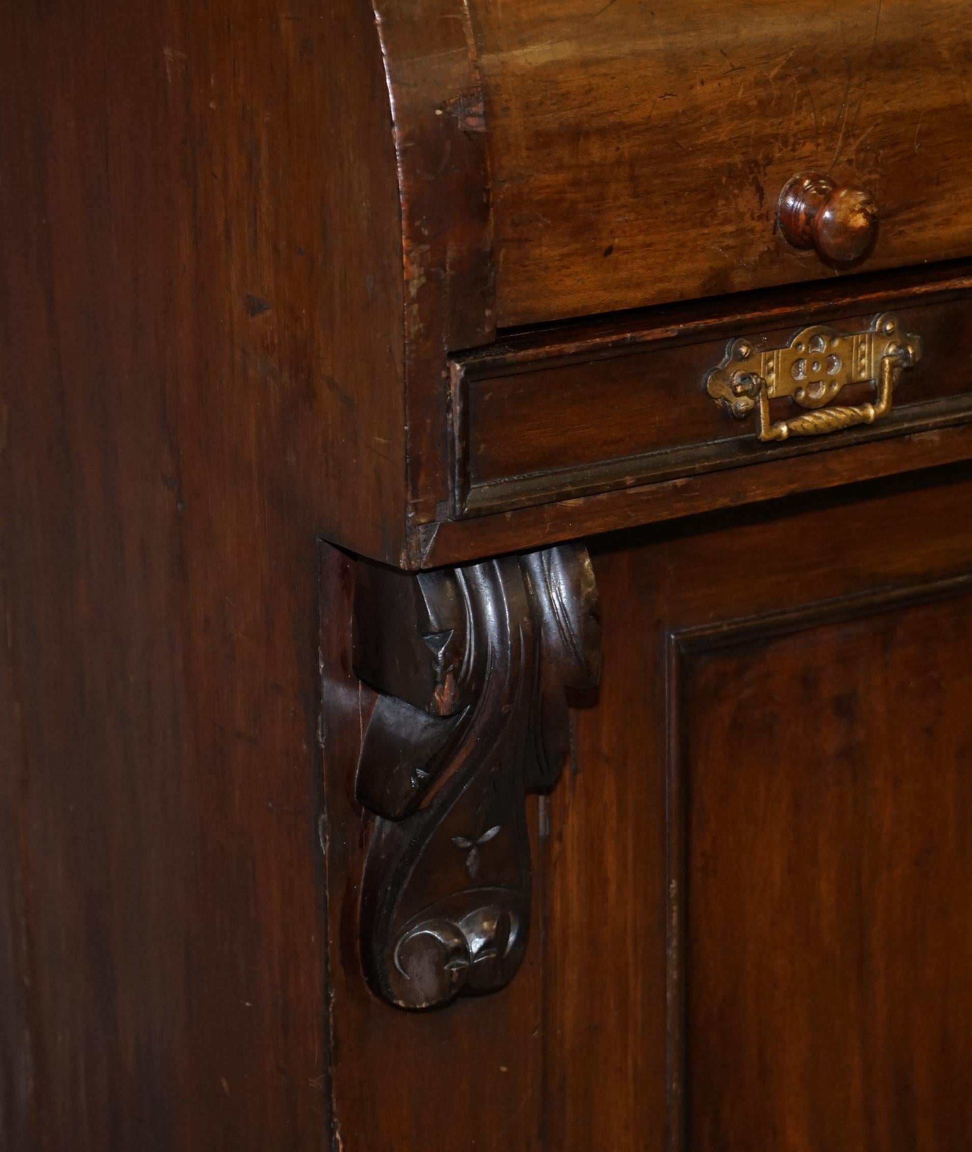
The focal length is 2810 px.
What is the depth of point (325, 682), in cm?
124.7
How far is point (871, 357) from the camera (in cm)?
122.0
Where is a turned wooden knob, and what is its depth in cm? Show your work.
Position in the image: (828, 218)
Edge pixels: (781, 196), (873, 238)
Size in pixels = sqrt((873 - 781)^2 + (238 - 196)^2) = 101 px
Actual size: about 4.2 cm
Depth = focal length * actual size / size in pixels = 2810 * 4.2 / 101 = 116.9 cm
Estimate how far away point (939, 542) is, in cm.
140.9
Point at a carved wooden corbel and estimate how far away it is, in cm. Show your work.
Position in the image: (461, 758)
Edge pixels: (420, 1007), (495, 561)
Size in pixels = sqrt((495 - 420)^2 + (1007 - 561)^2) = 452 px
Actual size: about 19.9 cm
Depth = focal length * actual size / size in pixels = 2810 * 19.9 / 452 = 123.7 cm
